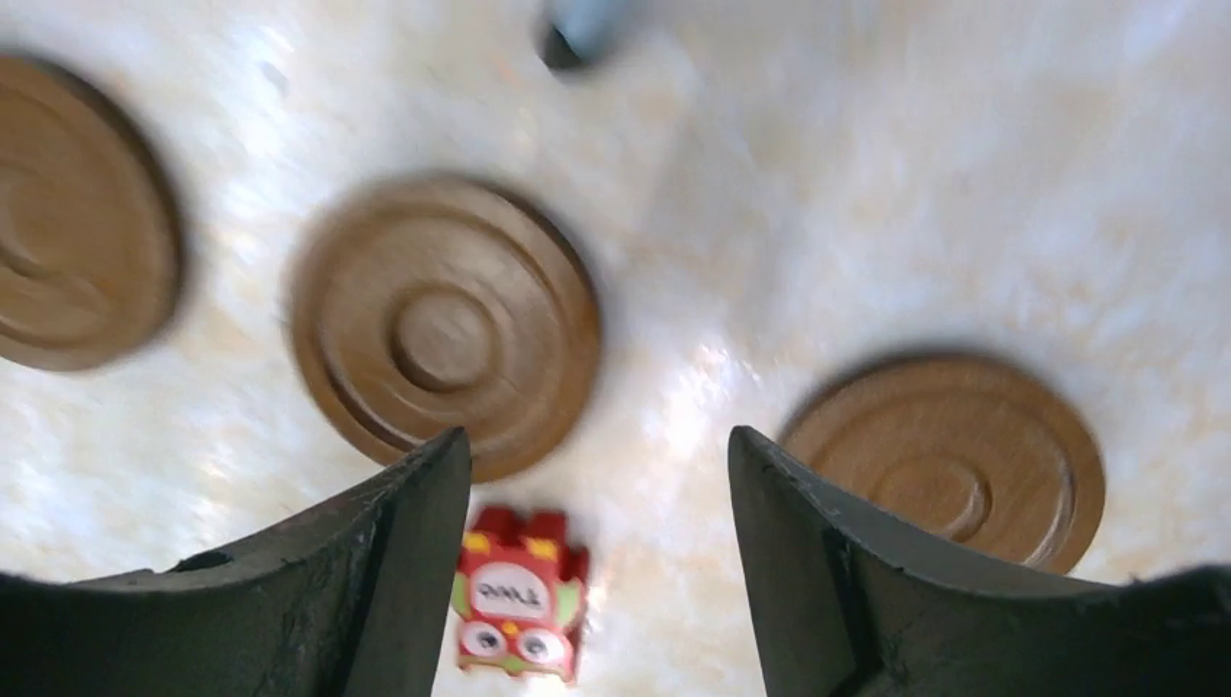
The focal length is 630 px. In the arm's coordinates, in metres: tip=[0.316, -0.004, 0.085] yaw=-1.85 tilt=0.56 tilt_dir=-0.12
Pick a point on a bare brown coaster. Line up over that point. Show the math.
Bare brown coaster: pixel (87, 217)
Spot straight below the gripper: (623, 348)
Offset right in the image ~ -0.185 m
Offset up in the image ~ 0.042 m
Image right, in the arm's axes = (cos(yaw), sin(yaw)) = (cos(-1.85), sin(-1.85)) = (-0.276, -0.961)
Image up, in the arm's axes = (-sin(yaw), cos(yaw)) = (0.961, -0.276)
Move = offset right * image right + offset up * image up = -0.185 * (-0.276, -0.961) + 0.042 * (0.961, -0.276) = (0.091, 0.166) m
Goal = tip + move = (0.316, -0.004) + (0.091, 0.166) = (0.407, 0.162) m
Distance to move = sqrt(0.091**2 + 0.166**2) = 0.189 m
Lined up already (within 0.02 m)? 0.189 >= 0.02, so no
